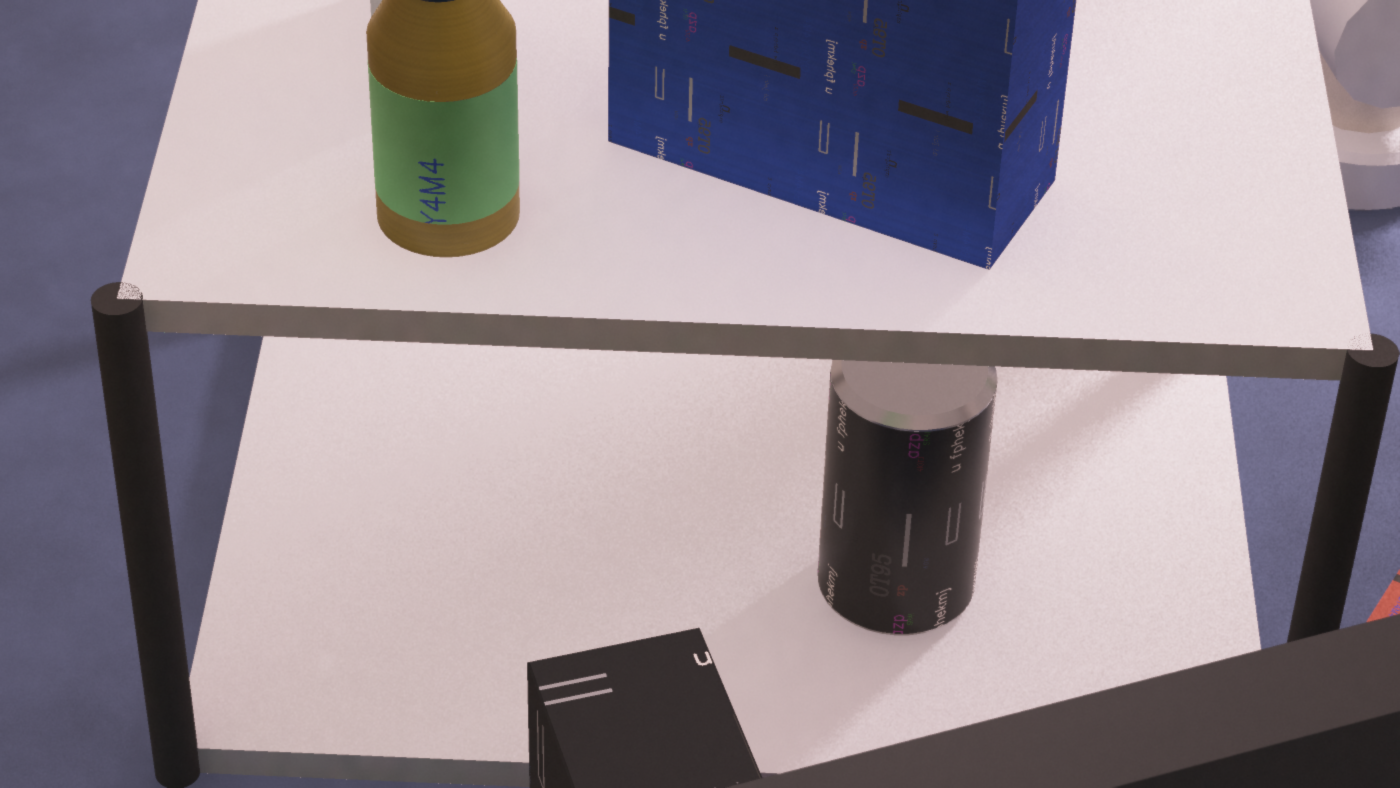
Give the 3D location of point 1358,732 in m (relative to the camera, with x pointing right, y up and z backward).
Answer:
(0.109, -0.056, -0.531)

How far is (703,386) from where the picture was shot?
1.44m

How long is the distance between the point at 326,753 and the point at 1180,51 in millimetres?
433

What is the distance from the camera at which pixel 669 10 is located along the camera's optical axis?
1.14 meters

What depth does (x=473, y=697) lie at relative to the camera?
1298mm

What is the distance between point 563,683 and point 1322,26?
0.61m

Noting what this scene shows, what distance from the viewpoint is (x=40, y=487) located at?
1406 millimetres

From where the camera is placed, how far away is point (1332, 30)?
1.51 meters

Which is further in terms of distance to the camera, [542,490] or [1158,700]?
[542,490]

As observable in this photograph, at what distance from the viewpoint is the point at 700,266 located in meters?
1.14

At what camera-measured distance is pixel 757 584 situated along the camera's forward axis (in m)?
1.35

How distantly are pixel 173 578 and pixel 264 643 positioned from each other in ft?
0.38

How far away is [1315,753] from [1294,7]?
0.78 m

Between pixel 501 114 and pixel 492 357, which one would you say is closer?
pixel 501 114

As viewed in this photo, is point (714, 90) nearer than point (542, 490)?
Yes

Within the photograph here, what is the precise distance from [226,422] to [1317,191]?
51.7 centimetres

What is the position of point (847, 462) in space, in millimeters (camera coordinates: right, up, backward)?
(58, -27, -1276)

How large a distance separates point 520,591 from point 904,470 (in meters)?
0.18

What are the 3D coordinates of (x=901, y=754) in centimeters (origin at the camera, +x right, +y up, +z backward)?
(3.3, -5.8, -52.2)

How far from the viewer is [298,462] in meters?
1.40

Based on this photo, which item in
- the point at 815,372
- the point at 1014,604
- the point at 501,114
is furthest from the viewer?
the point at 815,372

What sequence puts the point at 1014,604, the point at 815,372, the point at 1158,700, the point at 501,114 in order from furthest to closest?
the point at 815,372 → the point at 1014,604 → the point at 501,114 → the point at 1158,700

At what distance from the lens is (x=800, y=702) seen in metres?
1.30
